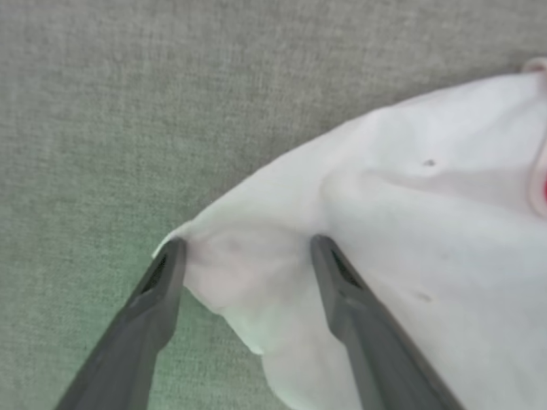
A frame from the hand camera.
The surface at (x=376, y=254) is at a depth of 10.7 cm.
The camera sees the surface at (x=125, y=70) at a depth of 9.6 cm.
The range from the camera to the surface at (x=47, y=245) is 10.3 cm.
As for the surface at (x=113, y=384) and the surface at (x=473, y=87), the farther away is the surface at (x=473, y=87).
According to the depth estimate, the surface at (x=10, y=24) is 8.9 cm from the camera.
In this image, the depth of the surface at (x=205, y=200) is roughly 10.7 cm.
